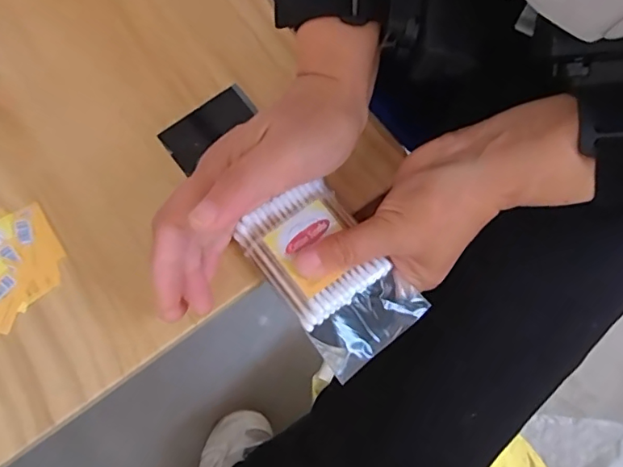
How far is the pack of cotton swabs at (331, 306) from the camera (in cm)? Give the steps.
Edge pixels: (264, 203), (387, 346)
Physical span ≈ 10.4 cm
Apparent span = √((387 - 264)² + (346 - 203)²) = 189 px
Focal length ≈ 520 px
Depth = focal length × physical span / apparent span = 520 × 10.4 / 189 = 28.6 cm
